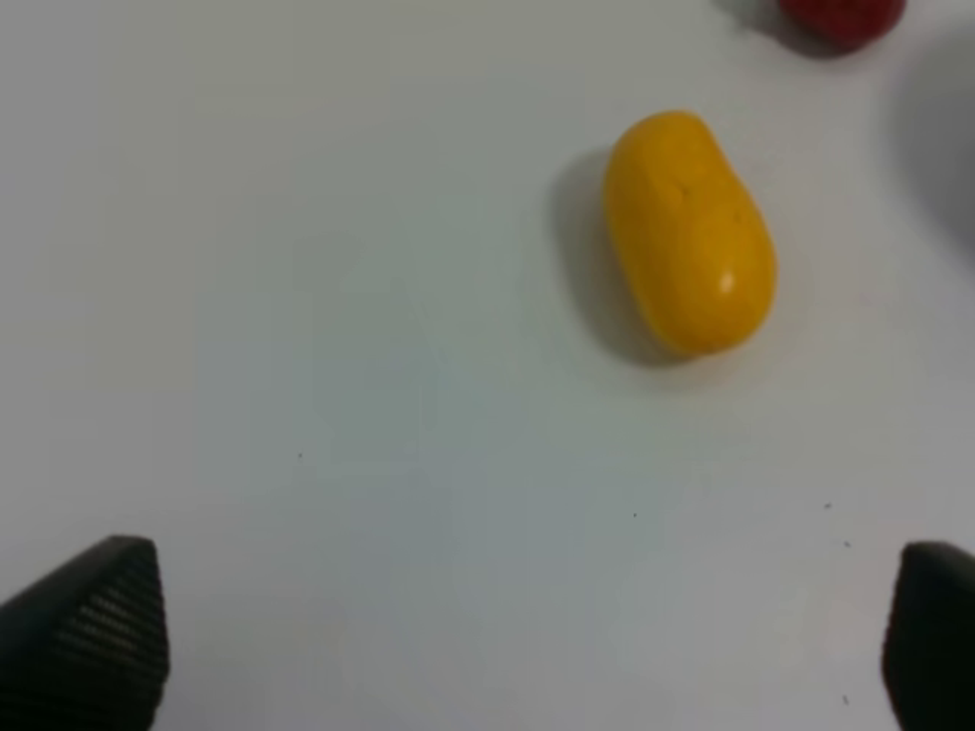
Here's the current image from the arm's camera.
(1) Tell me how long the mango seen at 692,242 is, end to end. (in cm) A rough figure will do. Tell me briefly.
Solution: About 10 cm.
(2) The mango seen at 692,242 width (cm)? A rough figure will do. Tell me briefly.
Solution: Around 6 cm, I'd say.
(3) How much distance separates the camera from the mango seen at 692,242 (cm)? A rough figure will do. Answer in a sentence.
Solution: It's about 36 cm away.
